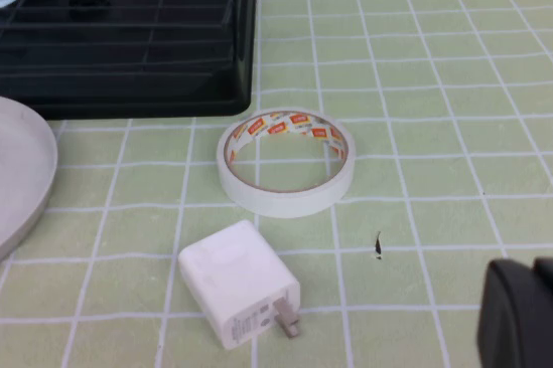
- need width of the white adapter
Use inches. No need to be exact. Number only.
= 2
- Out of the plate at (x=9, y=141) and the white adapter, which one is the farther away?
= plate
